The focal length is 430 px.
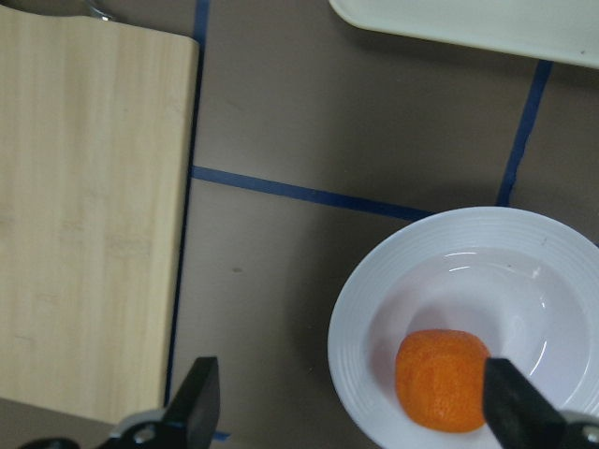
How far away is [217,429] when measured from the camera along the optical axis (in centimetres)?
40.8

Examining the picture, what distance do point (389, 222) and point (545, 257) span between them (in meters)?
0.11

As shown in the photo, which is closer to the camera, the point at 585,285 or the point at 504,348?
the point at 585,285

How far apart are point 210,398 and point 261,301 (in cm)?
22.9

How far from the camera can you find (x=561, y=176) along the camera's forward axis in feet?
1.07

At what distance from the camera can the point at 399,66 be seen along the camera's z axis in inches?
12.44

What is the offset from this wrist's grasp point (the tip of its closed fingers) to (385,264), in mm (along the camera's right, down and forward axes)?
(49, -29, 162)

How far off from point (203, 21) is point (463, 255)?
260mm

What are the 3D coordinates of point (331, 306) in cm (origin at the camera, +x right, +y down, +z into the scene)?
(2.5, 6.8, 36.8)

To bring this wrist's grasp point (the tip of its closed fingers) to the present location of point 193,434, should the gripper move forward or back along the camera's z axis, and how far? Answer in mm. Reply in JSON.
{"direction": "back", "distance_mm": 38}

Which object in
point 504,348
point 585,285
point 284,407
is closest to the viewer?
point 585,285

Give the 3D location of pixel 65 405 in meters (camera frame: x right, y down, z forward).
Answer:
(-0.224, 0.170, 0.409)

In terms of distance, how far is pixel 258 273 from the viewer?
0.37 m

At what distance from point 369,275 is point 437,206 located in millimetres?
78

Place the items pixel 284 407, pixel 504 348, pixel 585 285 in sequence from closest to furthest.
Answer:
pixel 585 285 < pixel 504 348 < pixel 284 407

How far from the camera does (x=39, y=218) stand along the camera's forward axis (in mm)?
363

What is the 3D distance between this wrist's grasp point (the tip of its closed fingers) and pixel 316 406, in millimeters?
256

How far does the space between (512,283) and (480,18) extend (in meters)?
0.20

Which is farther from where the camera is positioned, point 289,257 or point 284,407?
point 284,407

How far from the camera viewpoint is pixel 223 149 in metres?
0.34

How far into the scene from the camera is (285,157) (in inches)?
13.40

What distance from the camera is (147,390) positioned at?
0.40 metres

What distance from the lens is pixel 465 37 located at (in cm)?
30.2

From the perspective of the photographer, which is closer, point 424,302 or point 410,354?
point 410,354

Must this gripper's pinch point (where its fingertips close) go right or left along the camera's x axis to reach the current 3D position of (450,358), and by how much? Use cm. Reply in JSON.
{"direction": "right", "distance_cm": 9.6}

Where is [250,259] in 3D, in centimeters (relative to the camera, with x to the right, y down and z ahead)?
(-4.3, 2.8, 36.4)

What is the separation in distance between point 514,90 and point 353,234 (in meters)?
0.16
